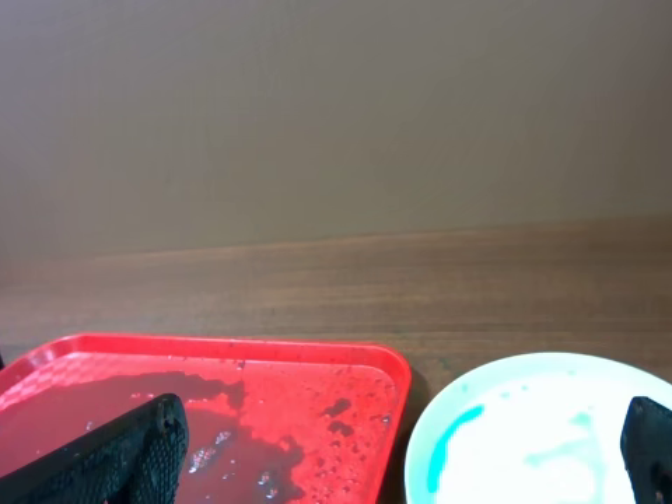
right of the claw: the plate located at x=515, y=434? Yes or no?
yes
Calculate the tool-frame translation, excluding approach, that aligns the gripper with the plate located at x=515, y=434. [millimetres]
Shift 73 millimetres to the right and 166 millimetres down.
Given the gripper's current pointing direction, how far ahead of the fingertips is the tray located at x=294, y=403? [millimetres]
Around 203 millimetres to go.
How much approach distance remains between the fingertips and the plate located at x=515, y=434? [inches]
6.0 inches along the approach axis.
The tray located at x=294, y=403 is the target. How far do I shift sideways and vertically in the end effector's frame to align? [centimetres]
To center the tray located at x=294, y=403 on the tool axis, the gripper moves 8.8 centimetres to the left and 18.8 centimetres down.
